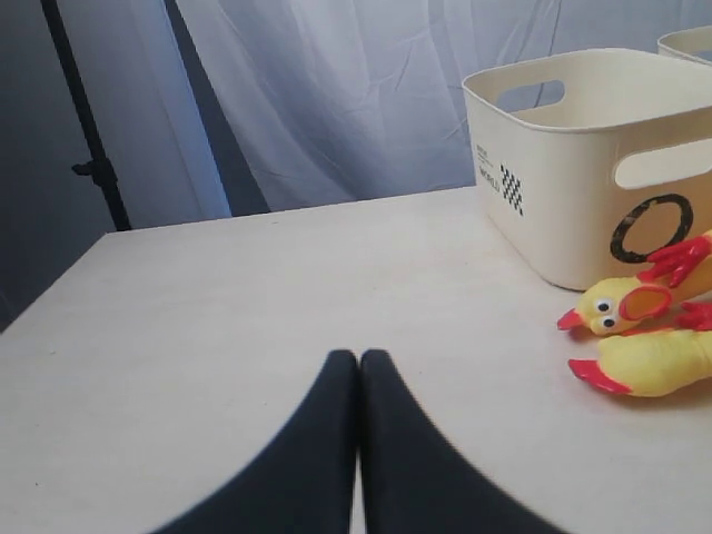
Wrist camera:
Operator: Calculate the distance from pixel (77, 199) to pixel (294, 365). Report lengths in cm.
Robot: 83.4 centimetres
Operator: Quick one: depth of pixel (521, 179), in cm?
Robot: 44.4 centimetres
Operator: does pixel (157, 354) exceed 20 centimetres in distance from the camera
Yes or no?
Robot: Yes
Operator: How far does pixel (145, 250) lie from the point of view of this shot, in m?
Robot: 0.684 metres
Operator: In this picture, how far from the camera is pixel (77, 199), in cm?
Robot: 108.4 centimetres
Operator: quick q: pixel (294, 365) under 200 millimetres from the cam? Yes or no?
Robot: No
